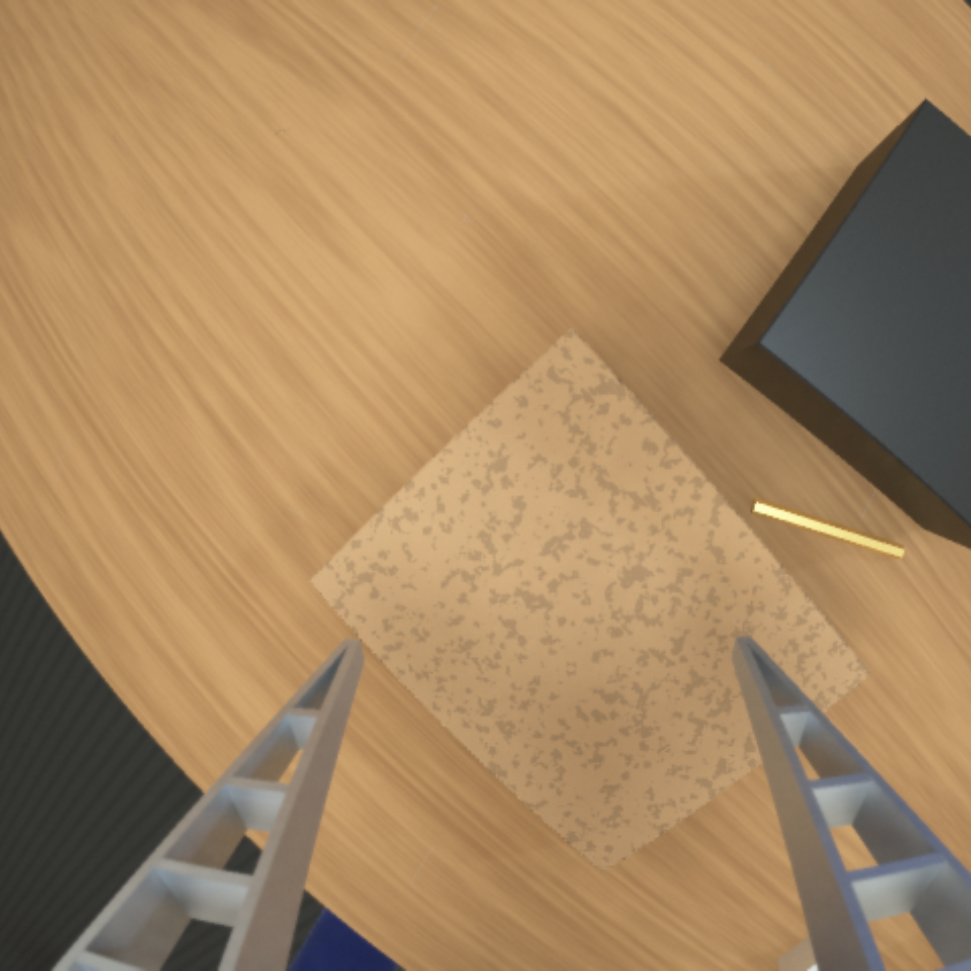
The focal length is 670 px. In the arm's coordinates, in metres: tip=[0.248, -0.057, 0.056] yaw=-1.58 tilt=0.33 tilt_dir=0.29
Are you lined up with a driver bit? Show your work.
Driver bit: pixel (826, 528)
Spot straight below the gripper: (572, 565)
Offset right in the picture ≈ 0.094 m
Offset up in the picture ≈ 0.009 m
Picture right, in the arm's axes = (cos(yaw), sin(yaw)) = (cos(-1.58), sin(-1.58)) = (-0.009, -1.000)
Picture up, in the arm's axes = (-sin(yaw), cos(yaw)) = (1.000, -0.009)
Move = offset right × picture right + offset up × picture up = 0.094 × (-0.009, -1.000) + 0.009 × (1.000, -0.009) = (0.008, -0.094) m
Goal = tip + move = (0.248, -0.057) + (0.008, -0.094) = (0.256, -0.151) m
Length of the move = √(0.008² + (-0.094)²) = 0.094 m
Lined up (within 0.02 m)? 0.094 ≥ 0.02, so no
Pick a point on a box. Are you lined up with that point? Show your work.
Box: pixel (581, 607)
Spot straight below the gripper: (572, 565)
Offset right in the picture ≈ 0.004 m
Offset up in the picture ≈ -0.015 m
Picture right, in the arm's axes = (cos(yaw), sin(yaw)) = (cos(-1.58), sin(-1.58)) = (-0.009, -1.000)
Picture up, in the arm's axes = (-sin(yaw), cos(yaw)) = (1.000, -0.009)
Move = offset right × picture right + offset up × picture up = 0.004 × (-0.009, -1.000) + (-0.015) × (1.000, -0.009) = (-0.015, -0.004) m
Goal = tip + move = (0.248, -0.057) + (-0.015, -0.004) = (0.233, -0.061) m
Length of the move = √((-0.015)² + (-0.004)²) = 0.016 m
Lined up (within 0.02 m)? 0.016 < 0.02, so yes
